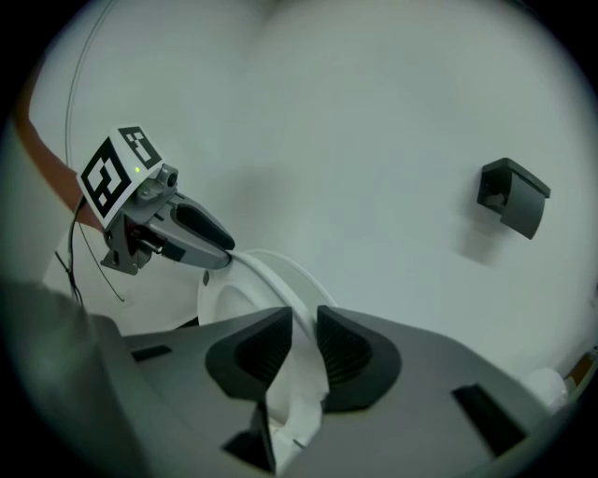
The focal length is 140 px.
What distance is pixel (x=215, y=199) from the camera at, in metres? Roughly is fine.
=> About 0.74 metres.
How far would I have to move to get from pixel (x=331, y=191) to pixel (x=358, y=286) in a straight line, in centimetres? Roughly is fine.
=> Straight line: 31 centimetres.
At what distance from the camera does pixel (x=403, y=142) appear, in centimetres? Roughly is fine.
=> Maybe 28 centimetres.
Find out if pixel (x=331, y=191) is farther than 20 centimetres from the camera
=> Yes.
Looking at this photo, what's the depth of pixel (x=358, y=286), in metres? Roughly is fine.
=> It's roughly 0.43 metres from the lens.
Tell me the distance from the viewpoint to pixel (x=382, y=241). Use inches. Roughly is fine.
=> 14 inches, roughly.
